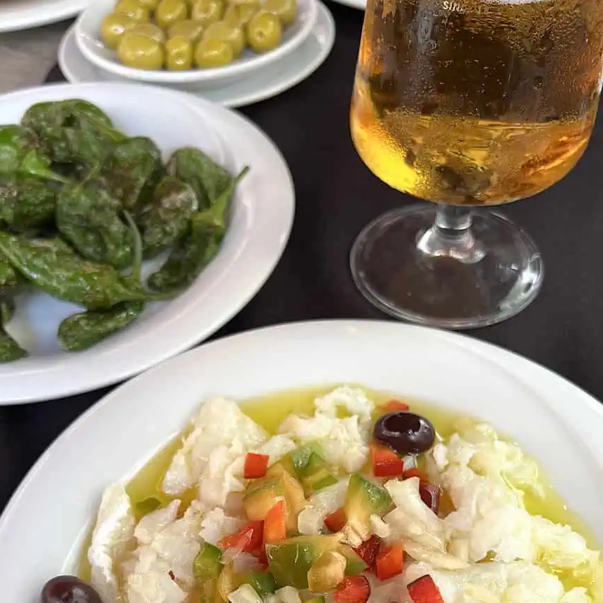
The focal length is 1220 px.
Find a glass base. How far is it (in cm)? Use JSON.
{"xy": [447, 266], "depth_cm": 44.3}
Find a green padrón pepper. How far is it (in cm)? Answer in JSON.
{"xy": [196, 246], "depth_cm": 44.7}
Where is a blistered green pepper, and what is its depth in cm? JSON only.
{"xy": [61, 269], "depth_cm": 42.7}
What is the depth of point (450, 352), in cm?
38.9
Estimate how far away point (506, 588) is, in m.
0.342
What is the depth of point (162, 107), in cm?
49.4
